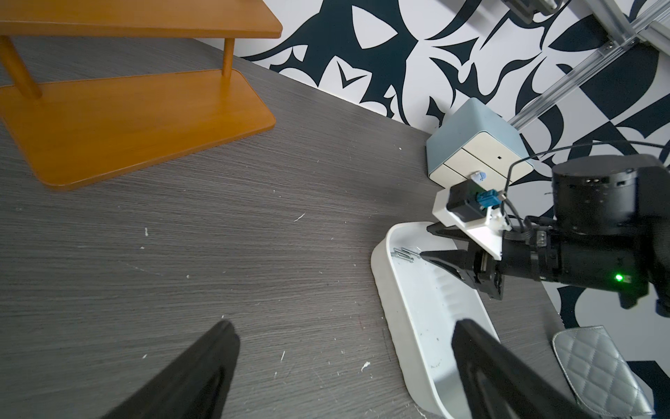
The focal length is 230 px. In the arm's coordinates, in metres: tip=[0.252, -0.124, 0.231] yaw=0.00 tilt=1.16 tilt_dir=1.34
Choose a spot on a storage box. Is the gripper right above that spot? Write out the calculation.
Storage box: at (431, 319)
Where the gripper would land: (245, 368)
Gap right in the picture ≈ 0.287 m
Gap up in the picture ≈ 0.070 m
Picture right, in the arm's axes = (cos(yaw), sin(yaw)) = (cos(0.00), sin(0.00)) = (1.000, 0.000)
Picture up, in the arm's axes = (-sin(yaw), cos(yaw)) = (0.000, 1.000)
Move = gap right × picture right + gap up × picture up = 0.287 × (1.000, 0.000) + 0.070 × (0.000, 1.000) = (0.287, 0.070) m
Target = tip + move = (0.252, -0.124) + (0.287, 0.070) = (0.539, -0.054) m
Length of the move = √(0.287² + 0.070²) = 0.295 m
Lined up (within 0.02 m)? 0.295 ≥ 0.02, so no
